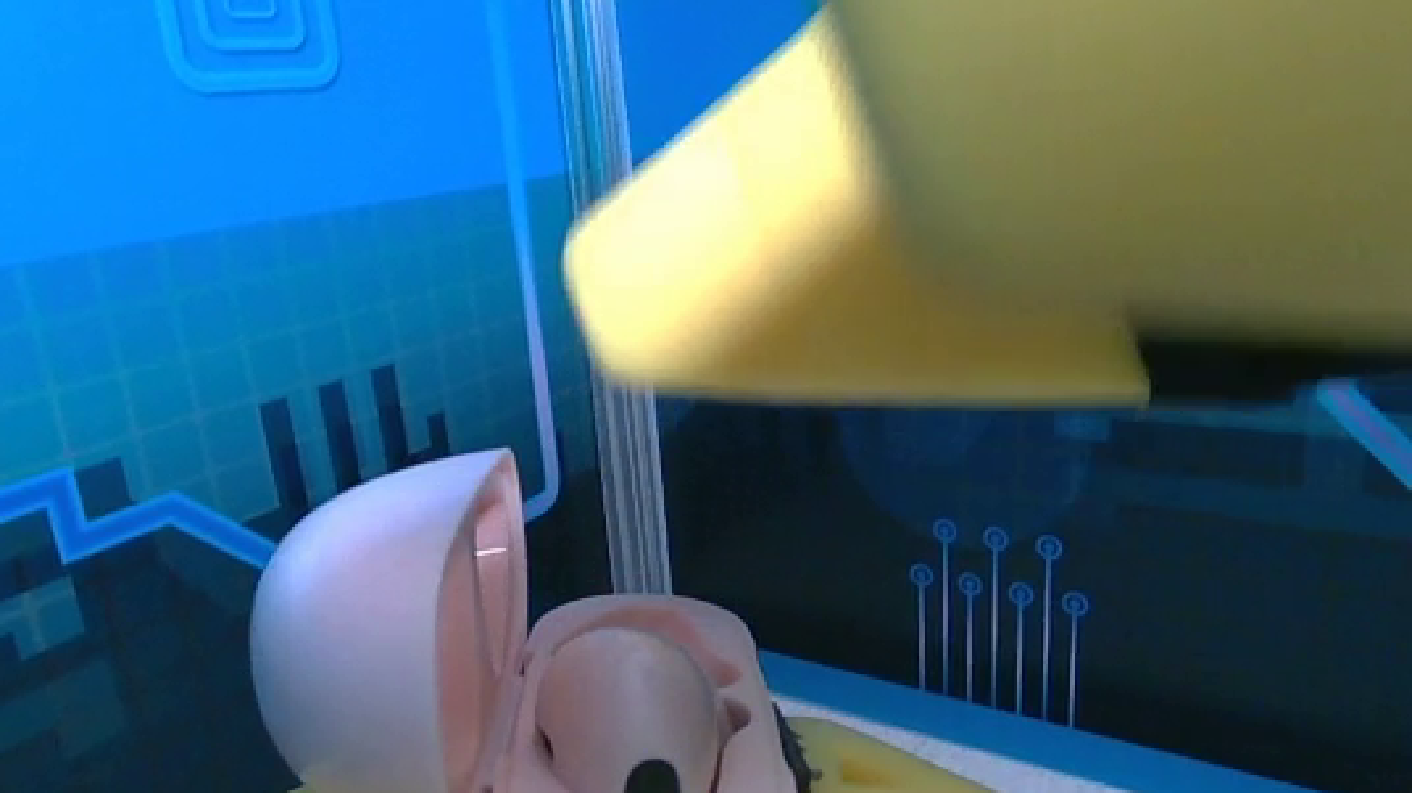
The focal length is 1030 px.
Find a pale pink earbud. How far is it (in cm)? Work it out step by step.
Position in the image: (628, 715)
Endpoints: (539, 703), (716, 752)
Apparent size = sqrt((716 - 539)^2 + (752 - 703)^2) = 184 px
True size ≈ 1.4 cm
Depth = focal length * true size / apparent size = 1030 * 1.4 / 184 = 7.8 cm
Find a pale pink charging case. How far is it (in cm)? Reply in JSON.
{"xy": [401, 667], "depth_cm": 6.8}
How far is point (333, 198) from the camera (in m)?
0.647
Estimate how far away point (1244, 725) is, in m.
0.661
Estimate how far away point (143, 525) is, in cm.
56.5
